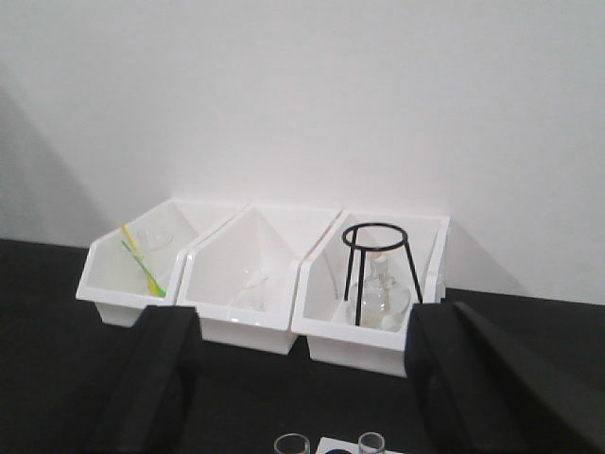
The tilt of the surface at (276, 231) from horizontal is 84 deg.
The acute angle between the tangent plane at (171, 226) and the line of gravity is 15 deg.
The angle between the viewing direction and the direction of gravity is 68 deg.
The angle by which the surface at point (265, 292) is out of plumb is 86 deg.
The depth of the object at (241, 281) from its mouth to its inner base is 10.6 centimeters.
